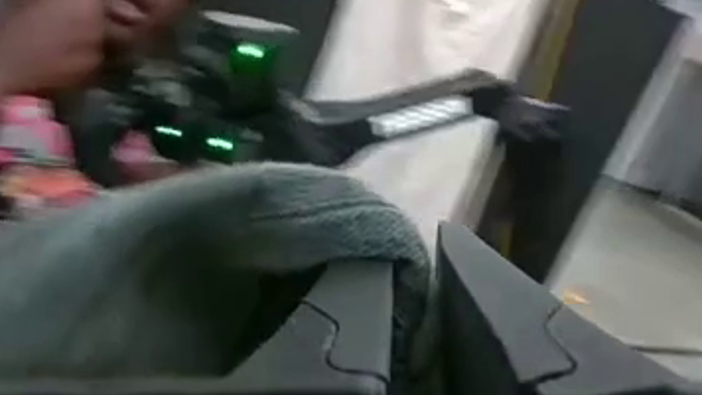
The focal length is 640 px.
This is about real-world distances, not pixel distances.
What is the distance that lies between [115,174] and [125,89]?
0.09 metres

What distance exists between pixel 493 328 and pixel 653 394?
3.0 cm

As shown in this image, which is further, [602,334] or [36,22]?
[36,22]

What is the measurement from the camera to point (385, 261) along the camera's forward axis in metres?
0.09

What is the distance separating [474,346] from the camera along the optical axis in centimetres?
7.4

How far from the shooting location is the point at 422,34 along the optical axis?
2.35 m

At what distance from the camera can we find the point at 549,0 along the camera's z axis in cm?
254.2

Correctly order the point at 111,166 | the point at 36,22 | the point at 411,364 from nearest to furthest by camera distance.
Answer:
the point at 411,364
the point at 36,22
the point at 111,166

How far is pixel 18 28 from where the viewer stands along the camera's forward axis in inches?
20.37

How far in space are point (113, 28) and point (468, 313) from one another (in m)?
0.59

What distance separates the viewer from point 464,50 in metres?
2.46

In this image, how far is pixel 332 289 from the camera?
0.08 meters

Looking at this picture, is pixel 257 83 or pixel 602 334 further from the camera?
pixel 257 83

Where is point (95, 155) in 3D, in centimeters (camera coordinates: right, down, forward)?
(-25.9, -4.4, 63.7)

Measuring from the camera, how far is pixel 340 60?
221.4cm

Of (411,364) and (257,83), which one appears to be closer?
(411,364)

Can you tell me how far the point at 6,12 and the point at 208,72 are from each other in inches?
6.81

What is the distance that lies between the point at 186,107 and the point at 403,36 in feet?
5.95

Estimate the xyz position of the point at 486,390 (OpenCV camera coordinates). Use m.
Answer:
(0.015, 0.021, 0.071)

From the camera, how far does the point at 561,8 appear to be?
2554mm

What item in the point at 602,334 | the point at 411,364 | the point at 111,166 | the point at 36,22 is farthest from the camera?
the point at 111,166

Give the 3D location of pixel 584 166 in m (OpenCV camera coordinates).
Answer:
(1.090, -0.147, 2.968)

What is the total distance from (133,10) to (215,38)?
91 millimetres
